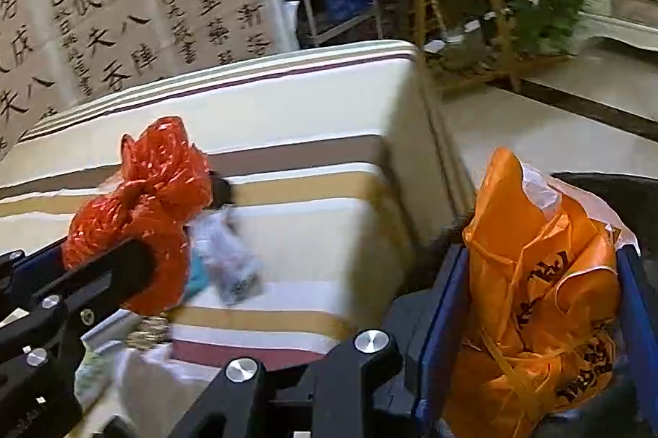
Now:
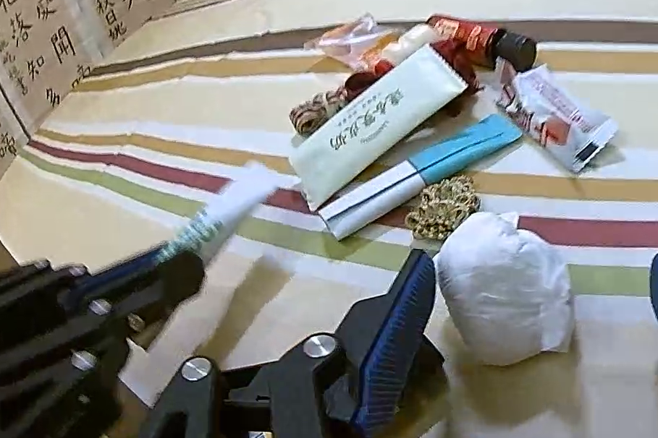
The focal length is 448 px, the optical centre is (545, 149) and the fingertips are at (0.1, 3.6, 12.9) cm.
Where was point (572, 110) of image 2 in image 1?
[229, 252]
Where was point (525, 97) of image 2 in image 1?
[199, 241]
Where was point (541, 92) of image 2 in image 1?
[209, 238]
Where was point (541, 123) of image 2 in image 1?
[208, 264]
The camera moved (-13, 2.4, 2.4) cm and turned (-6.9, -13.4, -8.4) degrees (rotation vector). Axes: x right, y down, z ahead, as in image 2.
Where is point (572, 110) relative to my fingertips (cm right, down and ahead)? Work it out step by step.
Match in image 1: (229, 252)
Lens distortion: too large to triangulate
Depth by eye ≈ 19.3 cm
Right of the camera = (x − centre x) × depth / focal length = (572 − 545) × 19.3 / 448 = 1.2 cm
Down from the camera = (y − centre y) × depth / focal length = (110 − 149) × 19.3 / 448 = -1.7 cm
From the fingertips = (right, down, depth) − fingertips = (1.2, -1.7, 19.3) − (0.1, 3.6, 12.9) = (1.1, -5.3, 6.4) cm
Would the fingertips close on that exact spot? no
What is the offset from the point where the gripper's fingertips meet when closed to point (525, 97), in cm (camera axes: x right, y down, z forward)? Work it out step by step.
Match in image 1: (199, 241)
Lens distortion: too large to triangulate
Depth by eye ≈ 20.2 cm
Right of the camera = (x − centre x) × depth / focal length = (525 − 545) × 20.2 / 448 = -0.9 cm
Down from the camera = (y − centre y) × depth / focal length = (97 − 149) × 20.2 / 448 = -2.3 cm
From the fingertips = (right, down, depth) − fingertips = (-0.9, -2.3, 20.2) − (0.1, 3.6, 12.9) = (-1.0, -5.9, 7.3) cm
Would the fingertips close on that exact spot? no
